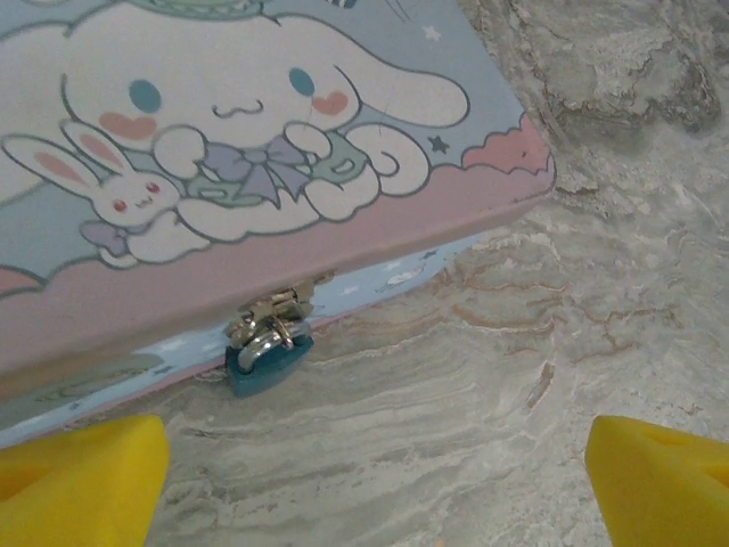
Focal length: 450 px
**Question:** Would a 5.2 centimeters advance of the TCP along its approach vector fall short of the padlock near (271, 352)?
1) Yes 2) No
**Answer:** 2) No

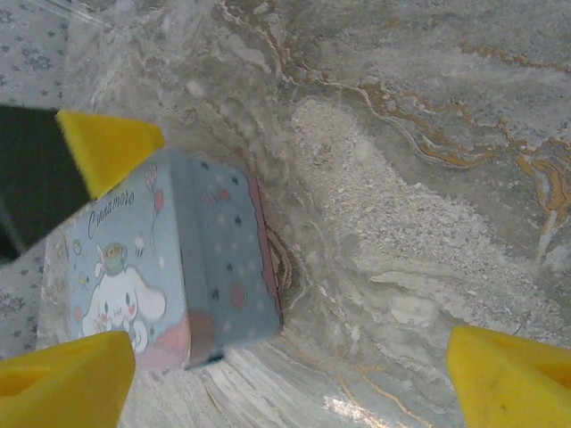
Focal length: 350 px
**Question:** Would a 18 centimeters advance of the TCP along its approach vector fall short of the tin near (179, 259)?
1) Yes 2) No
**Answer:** 2) No

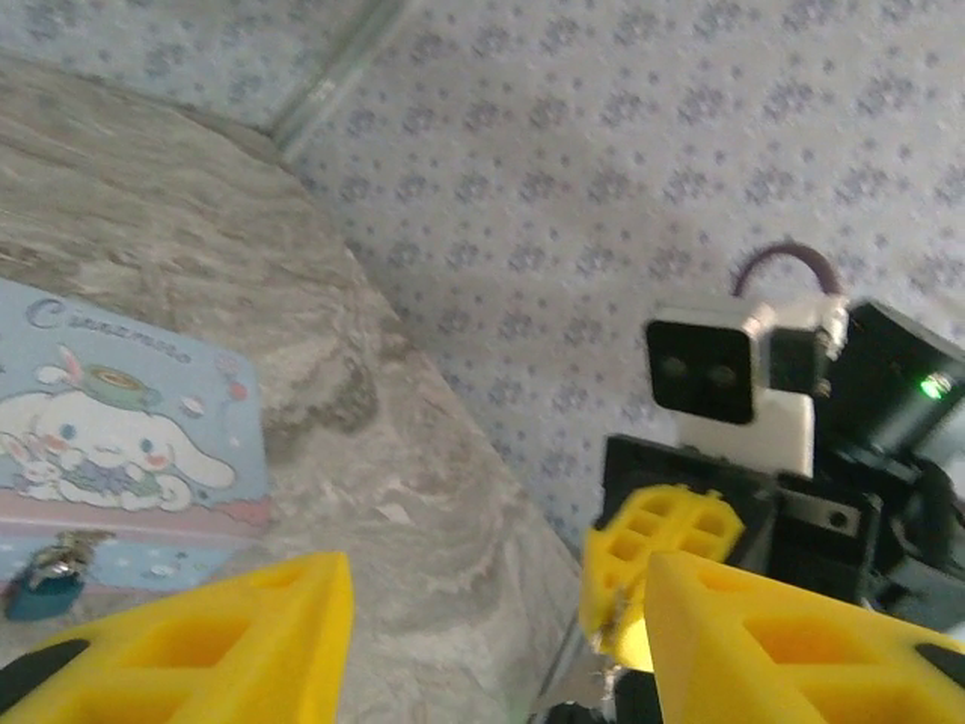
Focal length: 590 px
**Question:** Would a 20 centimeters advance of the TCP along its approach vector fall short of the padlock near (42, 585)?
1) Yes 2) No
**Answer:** 2) No

